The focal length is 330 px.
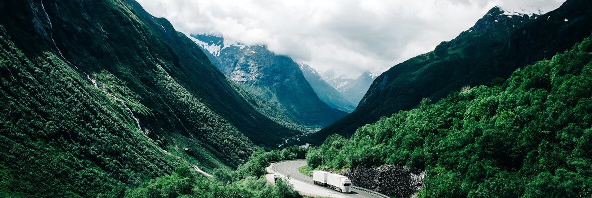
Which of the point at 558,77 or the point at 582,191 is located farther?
the point at 558,77

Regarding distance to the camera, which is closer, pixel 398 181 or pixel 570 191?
pixel 570 191

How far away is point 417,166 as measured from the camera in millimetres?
77062

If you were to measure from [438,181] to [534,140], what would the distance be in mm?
19584

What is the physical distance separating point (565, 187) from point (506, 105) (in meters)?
29.6

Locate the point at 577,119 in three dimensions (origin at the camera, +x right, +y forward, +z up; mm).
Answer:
(52991, 62438, -3768)

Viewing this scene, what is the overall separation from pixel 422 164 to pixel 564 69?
4121 centimetres

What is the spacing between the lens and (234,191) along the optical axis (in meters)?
76.6

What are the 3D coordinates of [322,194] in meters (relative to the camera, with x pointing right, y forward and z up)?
(5.71, 72.12, -20.78)

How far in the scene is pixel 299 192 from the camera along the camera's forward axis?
241ft

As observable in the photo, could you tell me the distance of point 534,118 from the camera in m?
69.3

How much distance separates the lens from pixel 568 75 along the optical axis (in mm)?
76438

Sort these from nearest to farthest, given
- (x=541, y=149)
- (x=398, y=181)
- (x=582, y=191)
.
(x=582, y=191), (x=541, y=149), (x=398, y=181)

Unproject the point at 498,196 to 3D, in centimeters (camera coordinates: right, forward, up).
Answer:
(3480, 5716, -1673)

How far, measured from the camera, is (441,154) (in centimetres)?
7481

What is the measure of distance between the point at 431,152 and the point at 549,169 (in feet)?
76.4

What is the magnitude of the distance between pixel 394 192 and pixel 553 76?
47.5 metres

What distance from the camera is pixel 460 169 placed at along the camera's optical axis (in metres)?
68.6

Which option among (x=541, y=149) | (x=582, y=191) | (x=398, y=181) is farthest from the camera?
(x=398, y=181)

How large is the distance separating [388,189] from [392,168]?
586 cm

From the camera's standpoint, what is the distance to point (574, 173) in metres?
53.9

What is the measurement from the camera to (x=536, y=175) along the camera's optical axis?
58562 mm

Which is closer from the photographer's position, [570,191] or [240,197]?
[570,191]
